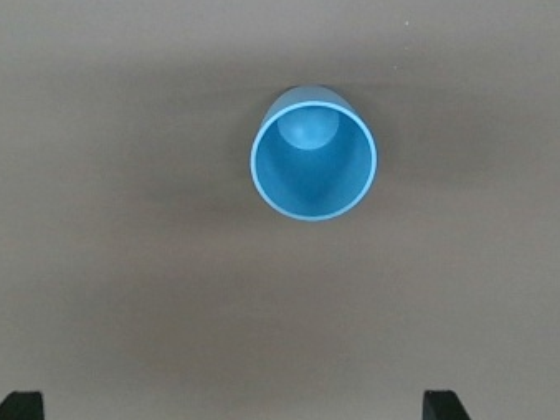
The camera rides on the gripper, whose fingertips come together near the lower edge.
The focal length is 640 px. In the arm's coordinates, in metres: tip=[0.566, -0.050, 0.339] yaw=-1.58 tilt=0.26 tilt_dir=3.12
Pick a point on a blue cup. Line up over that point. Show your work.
Blue cup: at (313, 162)
Going straight down, the gripper lands at: (262, 88)
Offset right in the image ≈ 0.039 m
Offset up in the image ≈ -0.055 m
Image right, in the arm's axes = (cos(yaw), sin(yaw)) = (cos(-1.58), sin(-1.58)) = (-0.009, -1.000)
Image up, in the arm's axes = (-sin(yaw), cos(yaw)) = (1.000, -0.009)
Move = offset right × image right + offset up × image up = 0.039 × (-0.009, -1.000) + (-0.055) × (1.000, -0.009) = (-0.055, -0.039) m
New position = tip + move = (0.566, -0.050) + (-0.055, -0.039) = (0.511, -0.089) m
Distance to move = √((-0.055)² + (-0.039)²) = 0.067 m
Already lined up (within 0.02 m)? 0.067 ≥ 0.02, so no
